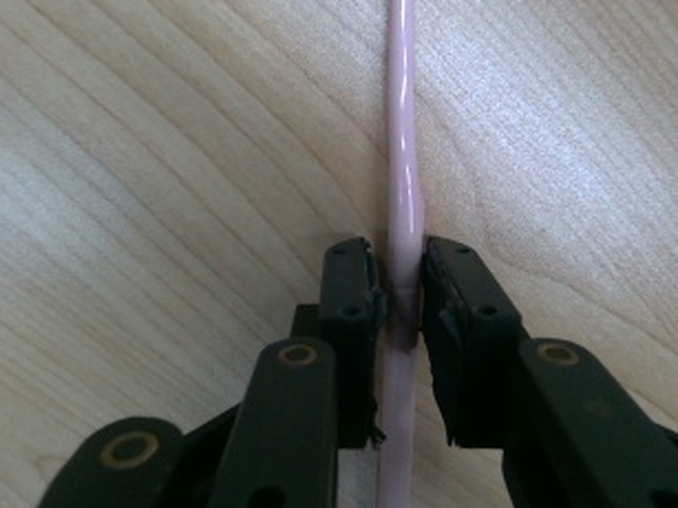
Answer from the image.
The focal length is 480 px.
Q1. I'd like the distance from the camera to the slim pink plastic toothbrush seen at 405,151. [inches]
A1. 4.1 inches

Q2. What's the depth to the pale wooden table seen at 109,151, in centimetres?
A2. 11.0 centimetres

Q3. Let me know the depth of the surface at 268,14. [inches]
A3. 4.0 inches

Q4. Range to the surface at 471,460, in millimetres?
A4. 123 millimetres

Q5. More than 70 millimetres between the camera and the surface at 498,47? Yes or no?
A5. Yes

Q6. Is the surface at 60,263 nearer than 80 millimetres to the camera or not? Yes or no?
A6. No

